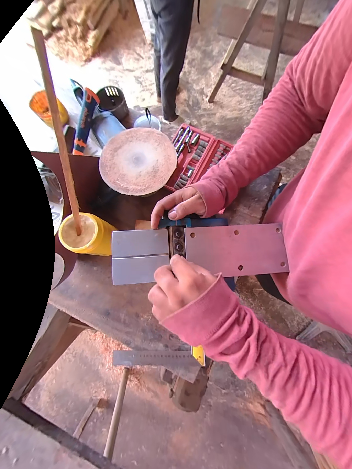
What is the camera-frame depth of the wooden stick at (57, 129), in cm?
28.0
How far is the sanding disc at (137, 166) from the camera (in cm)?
36.2
